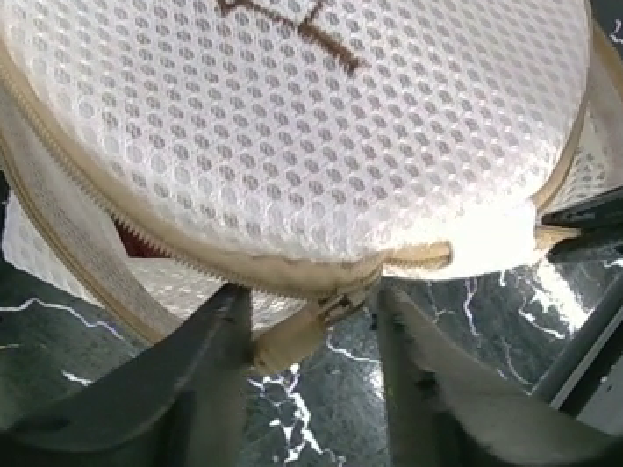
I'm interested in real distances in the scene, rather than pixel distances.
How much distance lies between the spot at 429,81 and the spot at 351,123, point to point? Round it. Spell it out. one inch
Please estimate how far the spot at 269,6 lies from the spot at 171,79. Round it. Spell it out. one inch
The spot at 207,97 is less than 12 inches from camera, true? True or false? true
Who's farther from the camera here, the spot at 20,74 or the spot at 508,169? the spot at 508,169
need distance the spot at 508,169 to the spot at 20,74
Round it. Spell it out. four inches
